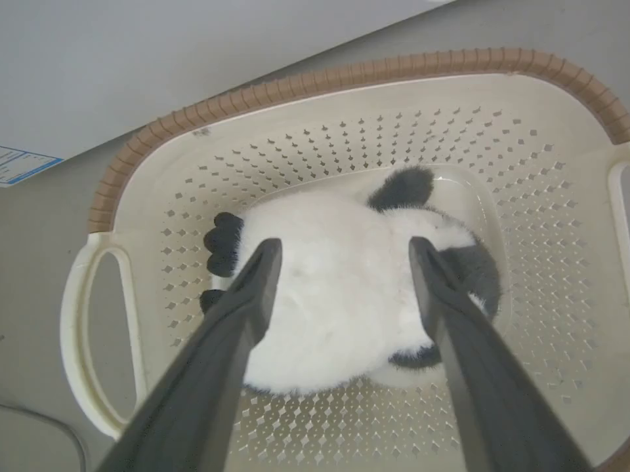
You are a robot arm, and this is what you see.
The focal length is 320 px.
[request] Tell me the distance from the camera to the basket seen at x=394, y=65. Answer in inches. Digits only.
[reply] 6.3
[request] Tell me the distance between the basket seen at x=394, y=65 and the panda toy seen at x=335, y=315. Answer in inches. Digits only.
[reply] 5.7
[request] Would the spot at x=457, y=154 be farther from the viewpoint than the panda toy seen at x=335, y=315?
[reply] Yes
